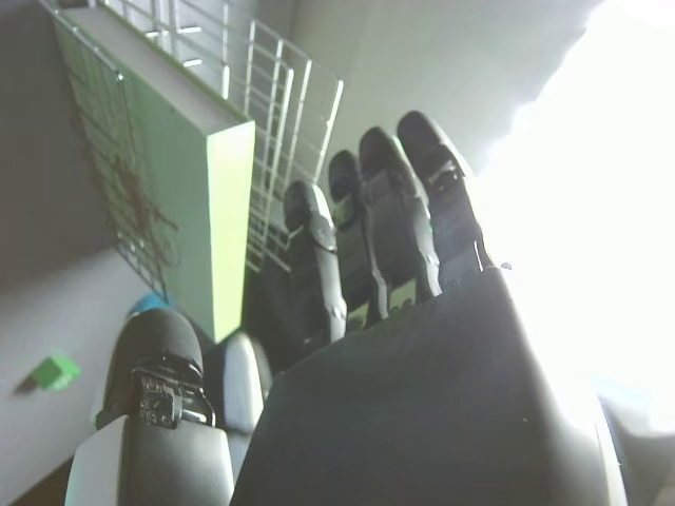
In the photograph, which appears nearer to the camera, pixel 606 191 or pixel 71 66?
pixel 71 66

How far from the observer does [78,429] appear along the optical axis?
0.538 meters

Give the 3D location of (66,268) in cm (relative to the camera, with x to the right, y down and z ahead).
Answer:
(-28.8, 0.6, 33.4)

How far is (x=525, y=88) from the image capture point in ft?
1.098

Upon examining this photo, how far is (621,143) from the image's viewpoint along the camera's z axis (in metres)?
0.333

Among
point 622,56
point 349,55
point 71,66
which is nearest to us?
point 71,66

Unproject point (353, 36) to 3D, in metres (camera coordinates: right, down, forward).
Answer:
(-0.004, -0.241, 0.363)

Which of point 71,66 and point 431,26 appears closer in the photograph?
point 71,66

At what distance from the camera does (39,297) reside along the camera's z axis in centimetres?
32.9

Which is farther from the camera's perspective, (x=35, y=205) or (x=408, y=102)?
(x=408, y=102)

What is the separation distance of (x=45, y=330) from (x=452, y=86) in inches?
19.92

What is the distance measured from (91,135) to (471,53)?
34.5 cm

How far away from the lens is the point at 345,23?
359 millimetres

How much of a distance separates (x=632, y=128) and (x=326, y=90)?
31.9cm

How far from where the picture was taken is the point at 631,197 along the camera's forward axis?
35.7 centimetres

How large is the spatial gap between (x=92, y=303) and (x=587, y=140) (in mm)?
566

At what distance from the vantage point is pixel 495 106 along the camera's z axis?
354 millimetres

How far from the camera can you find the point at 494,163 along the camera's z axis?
0.387 m

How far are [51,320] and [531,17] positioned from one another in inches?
22.17

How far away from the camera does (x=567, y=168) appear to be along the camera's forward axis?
363mm

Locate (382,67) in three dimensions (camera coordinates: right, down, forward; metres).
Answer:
(0.027, -0.212, 0.371)

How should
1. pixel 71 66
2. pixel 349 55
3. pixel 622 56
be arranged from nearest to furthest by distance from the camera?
1. pixel 71 66
2. pixel 622 56
3. pixel 349 55

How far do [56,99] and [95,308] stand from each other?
0.253 m
